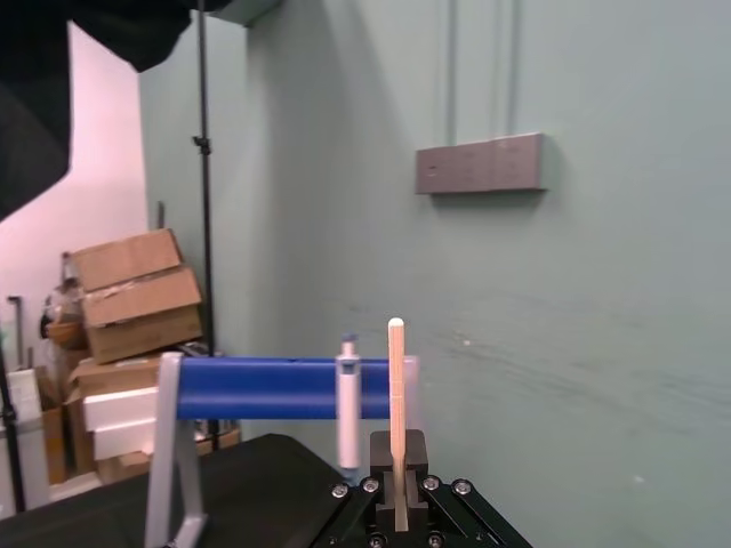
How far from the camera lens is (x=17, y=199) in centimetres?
99.9

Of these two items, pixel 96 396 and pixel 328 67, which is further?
pixel 96 396

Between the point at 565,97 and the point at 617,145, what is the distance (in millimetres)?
116

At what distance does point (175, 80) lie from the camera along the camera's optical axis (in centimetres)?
201.1

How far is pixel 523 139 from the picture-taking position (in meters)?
0.719

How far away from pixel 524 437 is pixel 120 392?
1.429 meters

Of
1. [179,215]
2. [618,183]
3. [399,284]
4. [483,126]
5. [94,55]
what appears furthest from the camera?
[94,55]

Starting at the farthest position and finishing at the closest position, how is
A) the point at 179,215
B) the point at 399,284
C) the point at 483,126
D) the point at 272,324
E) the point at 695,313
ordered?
the point at 179,215
the point at 272,324
the point at 399,284
the point at 483,126
the point at 695,313

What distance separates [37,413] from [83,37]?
203.0 centimetres

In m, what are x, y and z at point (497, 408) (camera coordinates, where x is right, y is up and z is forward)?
(0.238, -0.237, 0.838)

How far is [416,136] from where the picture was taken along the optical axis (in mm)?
938

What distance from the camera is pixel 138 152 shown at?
2.439 meters

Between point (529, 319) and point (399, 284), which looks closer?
point (529, 319)

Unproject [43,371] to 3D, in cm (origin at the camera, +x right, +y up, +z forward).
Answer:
(-160.8, -44.6, 219.7)

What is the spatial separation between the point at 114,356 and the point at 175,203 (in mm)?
800

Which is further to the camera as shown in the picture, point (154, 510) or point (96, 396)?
point (96, 396)

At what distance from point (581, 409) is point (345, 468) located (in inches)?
16.92

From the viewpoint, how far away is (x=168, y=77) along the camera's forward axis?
207.0 cm

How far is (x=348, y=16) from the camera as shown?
3.498ft

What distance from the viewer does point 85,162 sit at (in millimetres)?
2287

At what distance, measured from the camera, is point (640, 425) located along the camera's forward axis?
65.2cm

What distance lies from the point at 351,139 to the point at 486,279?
0.505 meters

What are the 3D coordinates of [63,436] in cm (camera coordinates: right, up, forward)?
(-130.5, -66.3, 189.6)
